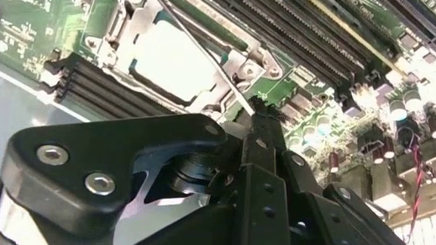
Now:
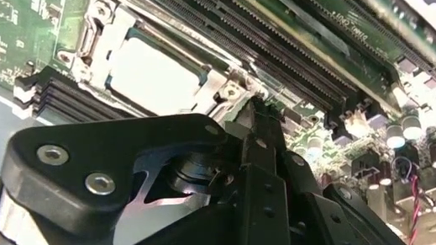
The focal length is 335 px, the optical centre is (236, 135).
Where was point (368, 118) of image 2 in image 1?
[375, 88]
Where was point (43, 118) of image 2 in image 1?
[63, 105]
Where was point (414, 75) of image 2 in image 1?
[414, 50]
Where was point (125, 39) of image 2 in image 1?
[153, 22]
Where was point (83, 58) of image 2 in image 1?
[111, 42]
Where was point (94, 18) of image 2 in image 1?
[126, 3]
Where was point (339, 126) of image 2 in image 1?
[349, 99]
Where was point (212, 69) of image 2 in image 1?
[232, 49]
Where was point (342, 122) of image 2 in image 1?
[351, 95]
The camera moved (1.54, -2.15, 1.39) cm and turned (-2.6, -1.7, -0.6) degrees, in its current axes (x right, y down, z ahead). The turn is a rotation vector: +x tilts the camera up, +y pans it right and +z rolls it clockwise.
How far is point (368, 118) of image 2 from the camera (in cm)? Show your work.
In image 1: (375, 88)
Lens distortion: small
Corrected for the turn = (375, 88) rotated by (2.6, 1.7, 0.6) degrees = (388, 73)
Disparity in y = 73 - 118 = -45 px
Pixels from centre = 73 - 135 = -62 px
Depth = (focal length * move down - pixels from centre * move ahead) / disparity = (335 * (-2.15) - (-62) * 1.39) / (-45) = (-720.25 - (-86.18)) / (-45) = -634.07 / (-45) = 14.1 cm
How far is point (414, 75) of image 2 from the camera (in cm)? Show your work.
In image 1: (414, 50)
Lens distortion: small
Corrected for the turn = (414, 50) rotated by (2.6, 1.7, 0.6) degrees = (430, 34)
Disparity in y = 34 - 75 = -41 px
Pixels from centre = 34 - 135 = -101 px
Depth = (focal length * move down - pixels from centre * move ahead) / disparity = (335 * (-2.15) - (-101) * 1.39) / (-41) = (-720.25 - (-140.39)) / (-41) = -579.86 / (-41) = 14.1 cm
